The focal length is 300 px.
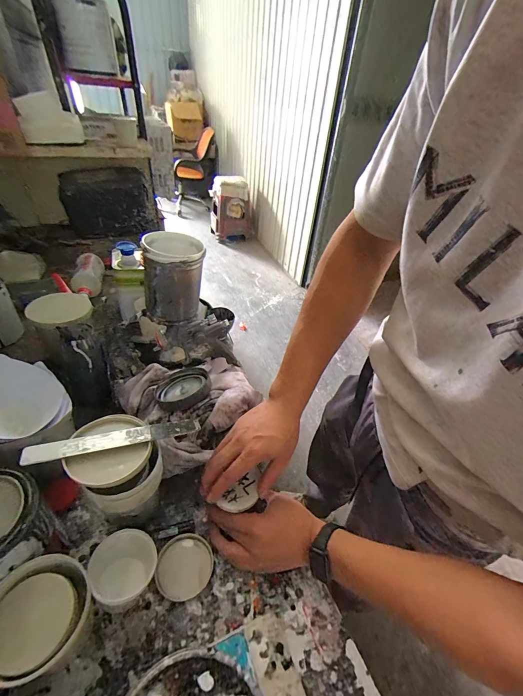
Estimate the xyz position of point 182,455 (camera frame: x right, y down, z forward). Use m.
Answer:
(-0.119, 0.162, 0.453)

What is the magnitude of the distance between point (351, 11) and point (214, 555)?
2471mm

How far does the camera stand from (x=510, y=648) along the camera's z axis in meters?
0.228

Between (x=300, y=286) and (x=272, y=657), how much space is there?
88.11 inches

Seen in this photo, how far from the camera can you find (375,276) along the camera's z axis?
1.268 feet

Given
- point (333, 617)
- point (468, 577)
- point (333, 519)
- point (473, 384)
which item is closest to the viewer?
point (473, 384)

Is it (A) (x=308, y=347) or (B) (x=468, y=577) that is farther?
(A) (x=308, y=347)

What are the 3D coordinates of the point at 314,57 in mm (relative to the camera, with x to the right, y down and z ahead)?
(349, -1905, 1977)

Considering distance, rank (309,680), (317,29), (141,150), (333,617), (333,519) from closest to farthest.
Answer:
(309,680), (333,617), (141,150), (333,519), (317,29)

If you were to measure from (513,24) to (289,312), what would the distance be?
2019 millimetres

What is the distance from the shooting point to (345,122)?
1847mm

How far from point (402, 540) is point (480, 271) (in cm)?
40.3

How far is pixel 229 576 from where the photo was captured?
40.1 centimetres

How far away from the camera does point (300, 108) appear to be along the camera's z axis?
2.289 meters

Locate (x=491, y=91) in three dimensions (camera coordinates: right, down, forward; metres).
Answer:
(0.136, -0.152, 0.178)

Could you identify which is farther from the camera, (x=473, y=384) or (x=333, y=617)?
(x=333, y=617)

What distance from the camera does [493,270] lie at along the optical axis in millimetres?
203

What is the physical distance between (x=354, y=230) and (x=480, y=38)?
19.3 cm

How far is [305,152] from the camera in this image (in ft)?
7.713

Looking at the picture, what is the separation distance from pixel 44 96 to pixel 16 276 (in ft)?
1.496

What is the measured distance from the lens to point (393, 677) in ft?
2.843

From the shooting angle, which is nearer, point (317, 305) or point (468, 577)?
point (468, 577)

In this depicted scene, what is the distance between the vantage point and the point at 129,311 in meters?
0.712
